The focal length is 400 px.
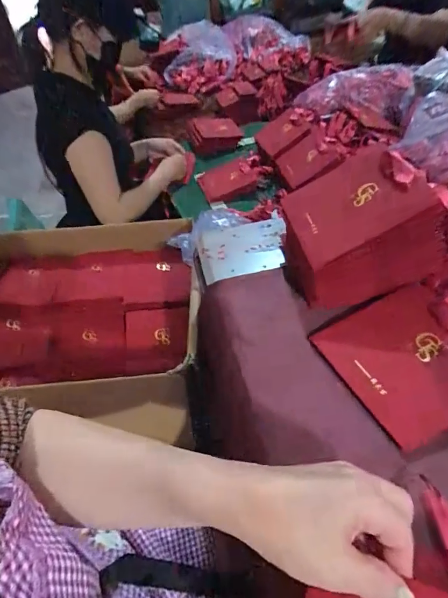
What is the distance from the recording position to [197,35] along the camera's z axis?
5.367ft

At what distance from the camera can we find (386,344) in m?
0.412

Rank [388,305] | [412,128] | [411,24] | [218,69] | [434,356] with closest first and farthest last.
[434,356] → [388,305] → [412,128] → [411,24] → [218,69]

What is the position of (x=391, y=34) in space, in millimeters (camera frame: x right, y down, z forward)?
(671, -1060, 1588)

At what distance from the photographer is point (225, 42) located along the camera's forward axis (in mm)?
1823

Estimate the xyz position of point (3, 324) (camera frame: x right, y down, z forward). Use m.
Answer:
(-0.414, 0.048, 0.748)

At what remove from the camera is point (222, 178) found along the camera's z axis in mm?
1159

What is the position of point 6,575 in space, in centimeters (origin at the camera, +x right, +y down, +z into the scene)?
(-10.2, 13.0, 18.9)

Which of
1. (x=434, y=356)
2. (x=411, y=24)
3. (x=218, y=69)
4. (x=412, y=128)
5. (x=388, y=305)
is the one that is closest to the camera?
(x=434, y=356)

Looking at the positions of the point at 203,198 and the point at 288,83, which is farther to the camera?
the point at 288,83

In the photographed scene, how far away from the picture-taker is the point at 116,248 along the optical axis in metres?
0.858

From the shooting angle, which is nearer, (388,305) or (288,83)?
(388,305)

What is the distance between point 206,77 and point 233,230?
60.73 inches

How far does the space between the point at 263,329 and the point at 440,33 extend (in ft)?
6.647

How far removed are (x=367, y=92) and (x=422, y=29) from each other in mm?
746

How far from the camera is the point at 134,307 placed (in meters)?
0.759

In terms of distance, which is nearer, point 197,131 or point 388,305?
point 388,305

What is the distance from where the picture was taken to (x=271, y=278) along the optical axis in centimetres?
50.1

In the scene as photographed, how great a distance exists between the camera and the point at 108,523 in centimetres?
27.7

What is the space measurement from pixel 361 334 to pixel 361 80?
1.089 m

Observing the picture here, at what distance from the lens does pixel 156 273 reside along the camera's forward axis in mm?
836

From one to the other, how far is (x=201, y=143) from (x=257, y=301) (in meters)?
1.007
